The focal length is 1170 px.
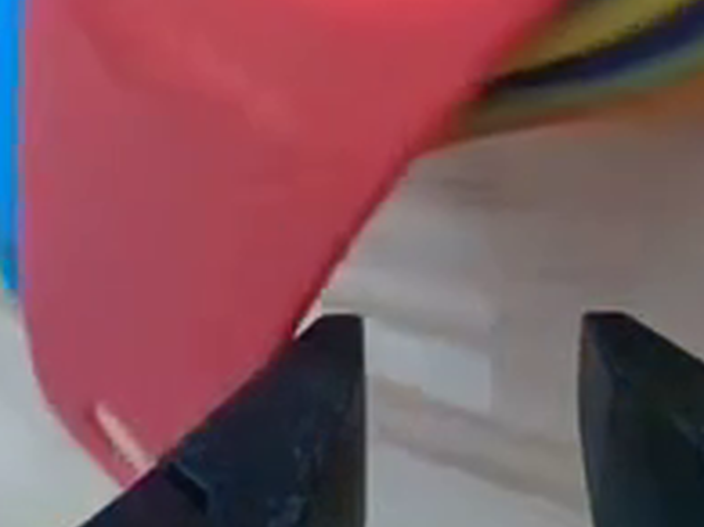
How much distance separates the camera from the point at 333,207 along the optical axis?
94 millimetres

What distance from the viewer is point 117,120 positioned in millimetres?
105

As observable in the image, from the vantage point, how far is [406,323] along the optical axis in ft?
0.597

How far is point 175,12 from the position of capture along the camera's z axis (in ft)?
0.314

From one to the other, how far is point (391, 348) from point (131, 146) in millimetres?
87

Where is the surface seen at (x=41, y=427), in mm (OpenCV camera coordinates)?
(-65, 34, 250)

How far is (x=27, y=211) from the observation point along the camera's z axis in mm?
118

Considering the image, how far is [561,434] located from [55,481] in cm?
12.6

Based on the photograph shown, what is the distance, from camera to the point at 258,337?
0.107 meters

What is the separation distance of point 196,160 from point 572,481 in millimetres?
93

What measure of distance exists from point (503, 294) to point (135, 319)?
68 mm

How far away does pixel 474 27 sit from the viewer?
8.0cm

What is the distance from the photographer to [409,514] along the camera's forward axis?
0.192 m

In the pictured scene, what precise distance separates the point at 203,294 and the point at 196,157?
0.014 m

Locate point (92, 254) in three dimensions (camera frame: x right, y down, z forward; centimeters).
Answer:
(-2.5, -0.1, 11.5)

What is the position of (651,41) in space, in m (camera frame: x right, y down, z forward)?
(0.021, -0.016, 0.082)

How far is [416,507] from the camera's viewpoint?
191 mm
